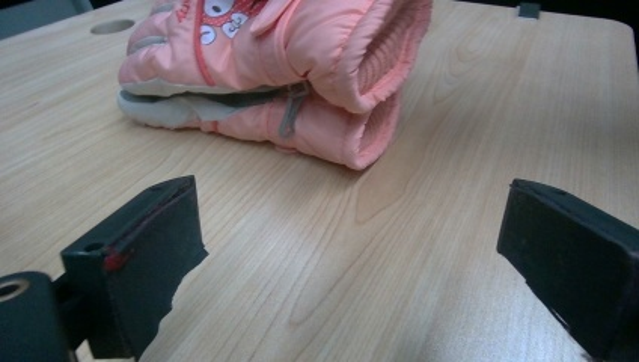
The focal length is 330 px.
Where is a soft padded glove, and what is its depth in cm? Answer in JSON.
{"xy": [214, 47], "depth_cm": 17.5}
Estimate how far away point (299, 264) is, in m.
0.150
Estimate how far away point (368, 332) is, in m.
0.127
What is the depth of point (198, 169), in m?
0.199
